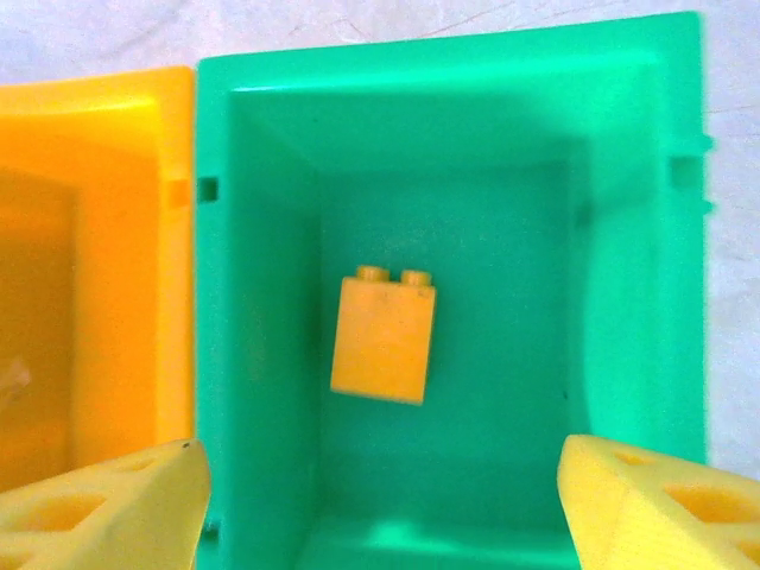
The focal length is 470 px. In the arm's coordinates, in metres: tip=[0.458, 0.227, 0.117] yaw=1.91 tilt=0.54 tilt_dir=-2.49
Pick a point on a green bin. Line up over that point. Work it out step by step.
Green bin: pixel (267, 298)
Spot straight below the gripper: (415, 403)
Error right in the image: about -0.043 m
Error up in the image: about 0.034 m
Image right, in the arm's axes = (cos(yaw), sin(yaw)) = (cos(1.91), sin(1.91)) = (-0.333, 0.943)
Image up, in the arm's axes = (-sin(yaw), cos(yaw)) = (-0.943, -0.333)
Move = error right * image right + error up * image up = -0.043 * (-0.333, 0.943) + 0.034 * (-0.943, -0.333) = (-0.018, -0.052) m
Goal = tip + move = (0.458, 0.227) + (-0.018, -0.052) = (0.440, 0.175) m
Length of the move = sqrt((-0.018)^2 + (-0.052)^2) = 0.055 m
Already lined up (within 0.02 m)? 0.055 >= 0.02, so no
